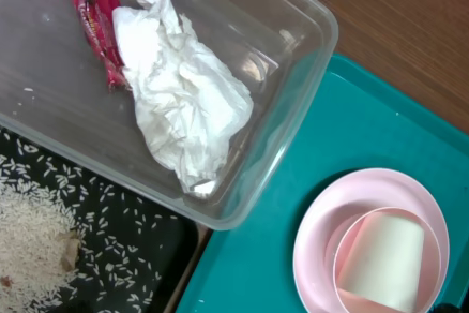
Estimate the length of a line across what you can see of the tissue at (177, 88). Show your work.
Real size ≈ 8.7 cm
Edge pixels: (137, 123), (216, 56)
Size in the image = √((216 − 137)² + (123 − 56)²) = 104 px
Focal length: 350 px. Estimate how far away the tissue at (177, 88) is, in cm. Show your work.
Depth = focal length × real size / size in the image = 350 × 8.7 / 104 = 29.3 cm
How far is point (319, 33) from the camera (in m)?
0.267
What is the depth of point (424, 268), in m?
0.378
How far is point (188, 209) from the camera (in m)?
0.250
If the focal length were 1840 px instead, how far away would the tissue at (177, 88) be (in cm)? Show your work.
Depth = focal length × real size / size in the image = 1840 × 8.7 / 104 = 153.9 cm
